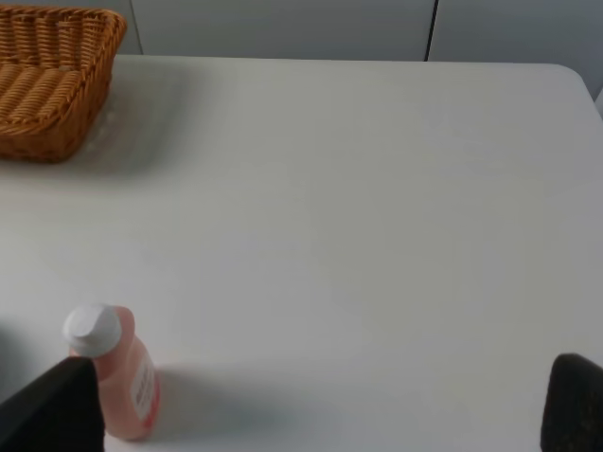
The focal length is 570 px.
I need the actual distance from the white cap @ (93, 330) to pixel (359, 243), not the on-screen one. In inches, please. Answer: Approximately 9.8 in.
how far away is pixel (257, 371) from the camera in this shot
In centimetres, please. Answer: The depth is 40.6 cm.
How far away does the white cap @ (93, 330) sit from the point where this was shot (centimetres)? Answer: I'd estimate 29.4 cm.
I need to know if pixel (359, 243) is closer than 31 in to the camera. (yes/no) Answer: Yes.
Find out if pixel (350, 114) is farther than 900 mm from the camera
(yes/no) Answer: No.
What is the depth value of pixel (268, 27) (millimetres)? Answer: That's 778 mm.
